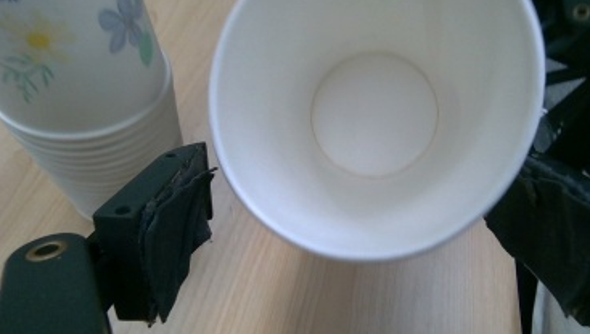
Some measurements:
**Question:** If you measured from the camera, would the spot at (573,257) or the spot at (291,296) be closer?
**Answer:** The spot at (573,257)

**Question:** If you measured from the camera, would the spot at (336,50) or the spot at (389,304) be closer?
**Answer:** The spot at (336,50)

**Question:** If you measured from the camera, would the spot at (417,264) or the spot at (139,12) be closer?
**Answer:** The spot at (139,12)

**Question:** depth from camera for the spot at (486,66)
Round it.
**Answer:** 9 centimetres

